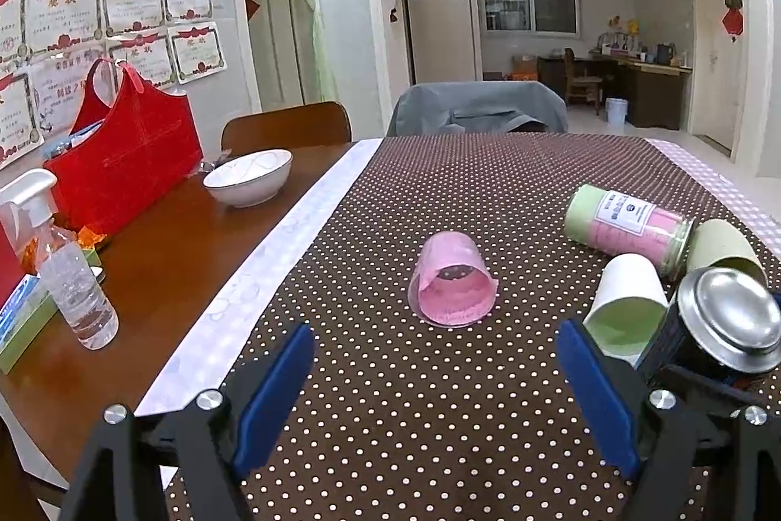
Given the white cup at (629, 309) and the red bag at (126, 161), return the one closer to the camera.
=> The white cup.
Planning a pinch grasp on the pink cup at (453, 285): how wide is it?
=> 7.1 cm.
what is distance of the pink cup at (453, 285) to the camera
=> 30.4 cm.
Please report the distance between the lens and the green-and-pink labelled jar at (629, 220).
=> 32.4 cm.
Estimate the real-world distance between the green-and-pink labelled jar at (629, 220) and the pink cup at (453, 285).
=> 18.7 cm.
